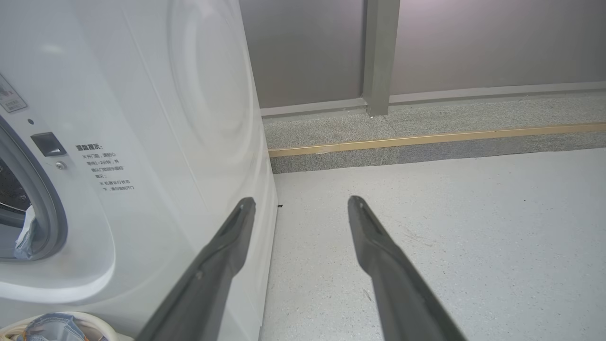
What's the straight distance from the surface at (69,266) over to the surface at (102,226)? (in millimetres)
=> ~134 millimetres
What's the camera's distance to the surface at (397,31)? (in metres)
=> ~0.946 metres
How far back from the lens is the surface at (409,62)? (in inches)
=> ~40.6 inches
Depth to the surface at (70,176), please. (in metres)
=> ~0.224 metres
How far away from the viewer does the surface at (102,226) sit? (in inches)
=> ~10.2 inches
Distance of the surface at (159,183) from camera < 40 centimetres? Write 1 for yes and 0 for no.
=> 1
